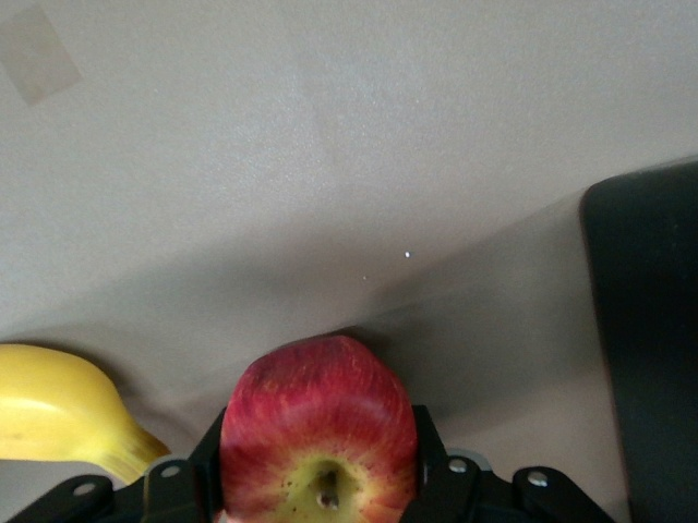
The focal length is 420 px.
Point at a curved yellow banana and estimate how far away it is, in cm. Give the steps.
Location: (63, 413)
Endpoints: (72, 460), (91, 364)
Apparent size = √((91 − 72)² + (460 − 364)²) = 98 px
Physical size ≈ 3.4 cm
Depth = focal length × physical size / apparent size = 420 × 3.4 / 98 = 14.6 cm
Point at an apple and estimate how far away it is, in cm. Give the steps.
Location: (319, 433)
Endpoints: (221, 429), (414, 429)
Apparent size = 414 − 221 = 193 px
Physical size ≈ 5.8 cm
Depth = focal length × physical size / apparent size = 420 × 5.8 / 193 = 12.6 cm
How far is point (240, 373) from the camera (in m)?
0.177
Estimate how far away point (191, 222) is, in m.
0.167
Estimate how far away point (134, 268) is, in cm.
16.9
